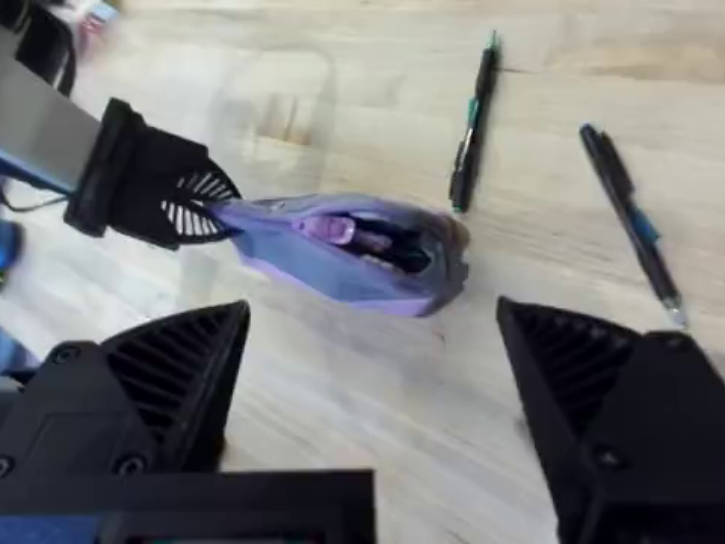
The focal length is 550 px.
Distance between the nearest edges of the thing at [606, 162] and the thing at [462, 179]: 77 millimeters
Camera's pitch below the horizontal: 54 degrees
